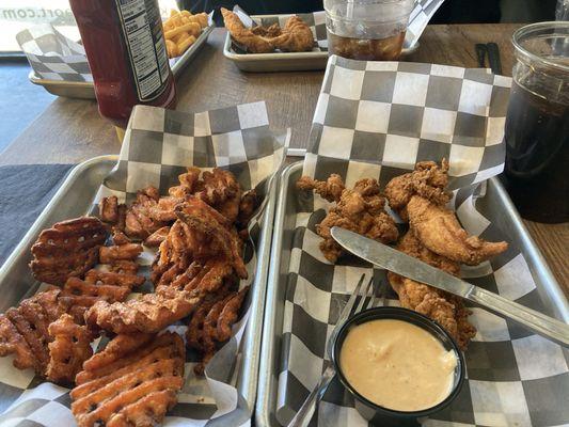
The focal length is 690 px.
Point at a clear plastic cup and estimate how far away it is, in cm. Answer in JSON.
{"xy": [540, 124], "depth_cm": 50.3}
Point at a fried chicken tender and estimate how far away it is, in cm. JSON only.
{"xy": [435, 215], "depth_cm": 51.1}
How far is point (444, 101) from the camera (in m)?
0.564
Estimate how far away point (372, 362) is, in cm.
44.1
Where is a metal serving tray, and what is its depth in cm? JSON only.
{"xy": [281, 58], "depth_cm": 75.4}
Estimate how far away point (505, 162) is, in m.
0.542
